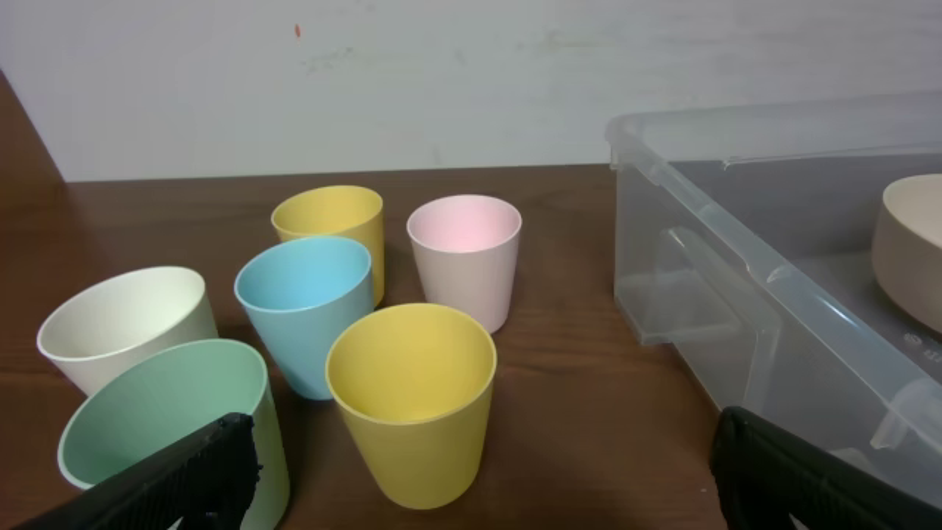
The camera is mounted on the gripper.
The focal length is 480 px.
What is the remaining forward travel for the fingers to reach the green cup at pixel x=200, y=382? Round it. Tell me briefly. The green cup at pixel x=200, y=382: 11 cm.
How far does the arm still need to advance before the fingertips are even with the small white bowl at pixel x=907, y=236? Round it. Answer in a sentence. The small white bowl at pixel x=907, y=236 is 20 cm ahead.
Tell me the gap between the fingertips and the container at pixel x=754, y=183. Round it. Answer in a sentence. It measures 34 cm.
Left or right: where is the small white bowl at pixel x=907, y=236 relative to the jaws? Answer in a sentence. Pretty sure it's right.
State whether the yellow cup at pixel x=414, y=355 appears left or right of the gripper. Answer in a sentence. That's left.
Report the distance the yellow cup at pixel x=414, y=355 lies ahead of the fingertips along the gripper's heading. Round it. Tell me briefly. Something like 14 cm.
Where's the green cup at pixel x=200, y=382 relative to the claw, left or right? Tell me briefly. Looks like left.
